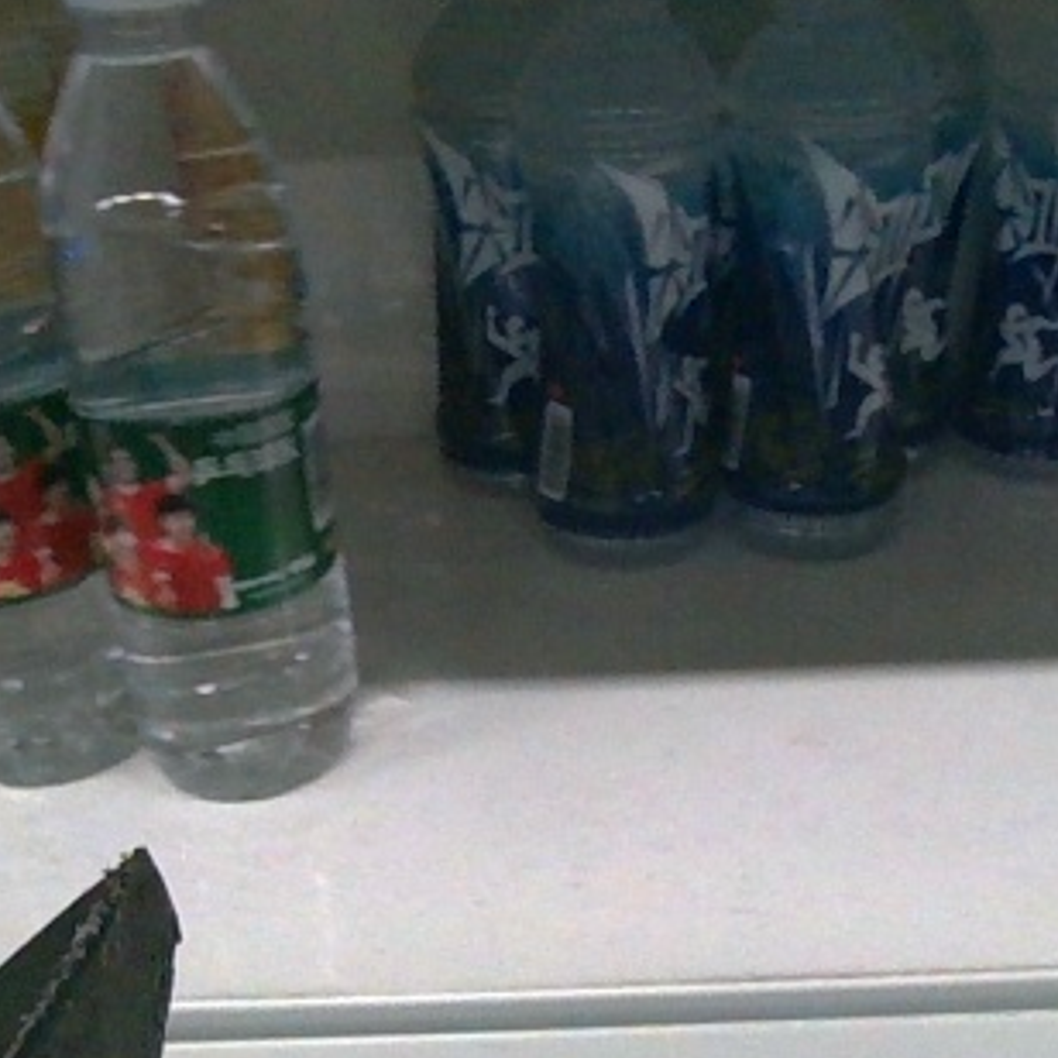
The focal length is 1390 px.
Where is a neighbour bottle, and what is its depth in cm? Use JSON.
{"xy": [159, 194], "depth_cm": 31.6}
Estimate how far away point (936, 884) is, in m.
0.354
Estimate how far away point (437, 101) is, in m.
0.489
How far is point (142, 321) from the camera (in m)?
0.323
